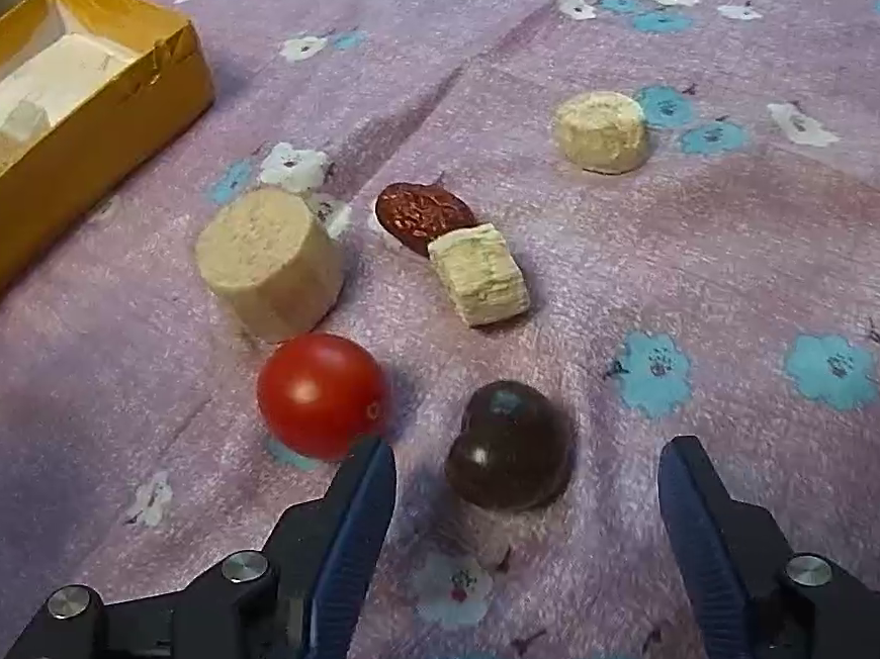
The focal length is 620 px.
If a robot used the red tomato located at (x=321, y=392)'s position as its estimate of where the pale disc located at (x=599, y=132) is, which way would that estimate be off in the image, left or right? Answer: Left
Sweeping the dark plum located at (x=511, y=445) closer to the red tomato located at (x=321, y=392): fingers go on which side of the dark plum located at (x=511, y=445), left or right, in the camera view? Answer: Right
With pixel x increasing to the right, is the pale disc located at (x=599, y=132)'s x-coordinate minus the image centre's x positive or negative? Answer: Positive
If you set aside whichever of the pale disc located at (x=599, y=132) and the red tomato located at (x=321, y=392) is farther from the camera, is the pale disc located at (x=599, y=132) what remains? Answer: No
